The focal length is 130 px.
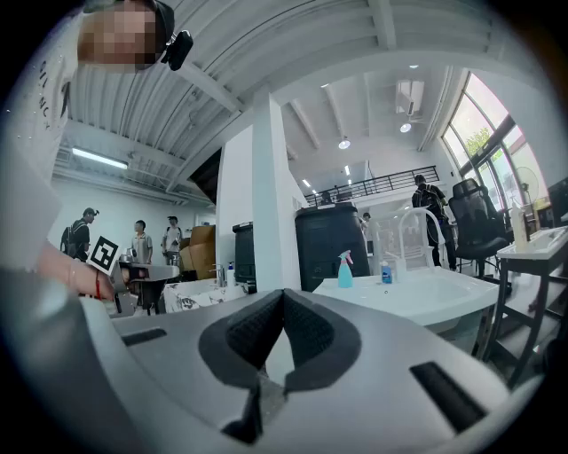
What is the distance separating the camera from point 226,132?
156.2 cm

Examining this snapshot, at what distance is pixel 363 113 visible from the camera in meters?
3.62

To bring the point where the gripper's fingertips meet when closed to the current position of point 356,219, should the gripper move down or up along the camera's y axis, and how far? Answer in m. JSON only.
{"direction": "up", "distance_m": 0.100}

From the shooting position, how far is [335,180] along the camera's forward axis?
6.00 m

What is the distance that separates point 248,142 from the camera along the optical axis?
2145 millimetres

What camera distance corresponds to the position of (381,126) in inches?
150.27

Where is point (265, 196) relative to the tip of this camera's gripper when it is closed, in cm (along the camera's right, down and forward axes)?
(-11.1, -24.9, 77.4)

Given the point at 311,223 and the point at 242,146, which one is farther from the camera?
the point at 242,146

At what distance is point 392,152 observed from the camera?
4145 mm

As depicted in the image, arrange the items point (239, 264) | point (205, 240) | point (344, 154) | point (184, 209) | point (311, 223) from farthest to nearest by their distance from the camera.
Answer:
point (344, 154) > point (184, 209) > point (205, 240) > point (239, 264) > point (311, 223)

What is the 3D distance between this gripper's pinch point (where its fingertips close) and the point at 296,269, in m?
0.85

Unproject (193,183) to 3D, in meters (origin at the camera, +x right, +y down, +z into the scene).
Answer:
(-2.101, -0.978, 2.732)

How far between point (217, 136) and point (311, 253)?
1.98m

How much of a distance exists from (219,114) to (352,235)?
223.2cm

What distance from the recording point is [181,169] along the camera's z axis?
2150 mm

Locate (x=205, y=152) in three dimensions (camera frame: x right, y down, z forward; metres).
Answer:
(-1.281, -1.210, 1.859)

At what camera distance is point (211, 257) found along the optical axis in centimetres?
153.8

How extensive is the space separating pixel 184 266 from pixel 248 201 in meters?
1.28

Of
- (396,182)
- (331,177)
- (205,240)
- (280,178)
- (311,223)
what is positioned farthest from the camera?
(331,177)

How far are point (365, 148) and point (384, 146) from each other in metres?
0.83

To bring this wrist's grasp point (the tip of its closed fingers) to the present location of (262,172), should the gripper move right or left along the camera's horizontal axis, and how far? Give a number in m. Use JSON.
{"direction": "left", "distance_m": 0.146}

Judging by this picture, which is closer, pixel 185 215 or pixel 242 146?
pixel 242 146

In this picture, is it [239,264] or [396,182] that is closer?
[239,264]

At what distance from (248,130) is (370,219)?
250.6 centimetres

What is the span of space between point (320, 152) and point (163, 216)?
6.56m

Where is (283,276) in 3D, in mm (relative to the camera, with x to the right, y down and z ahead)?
(1, 295, 749)

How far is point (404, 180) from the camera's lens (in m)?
3.86
